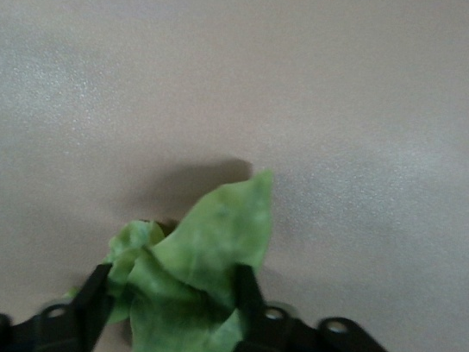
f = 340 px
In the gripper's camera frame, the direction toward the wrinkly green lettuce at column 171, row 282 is up.
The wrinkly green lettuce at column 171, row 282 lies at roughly 5 in from the camera.
